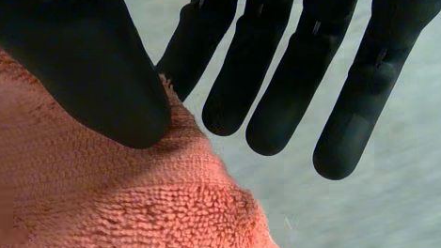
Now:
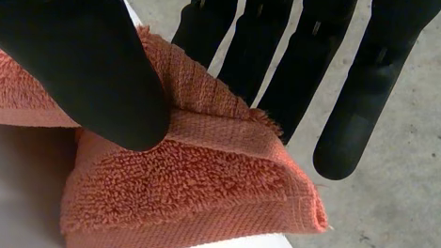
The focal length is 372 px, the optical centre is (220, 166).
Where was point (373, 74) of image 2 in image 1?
on the gripper
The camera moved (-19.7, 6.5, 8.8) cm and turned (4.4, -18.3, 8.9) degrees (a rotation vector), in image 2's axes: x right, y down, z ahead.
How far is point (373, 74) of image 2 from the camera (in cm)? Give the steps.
Match in image 1: it moves with the camera, so can't triangulate
Depth ≈ 11.6 cm
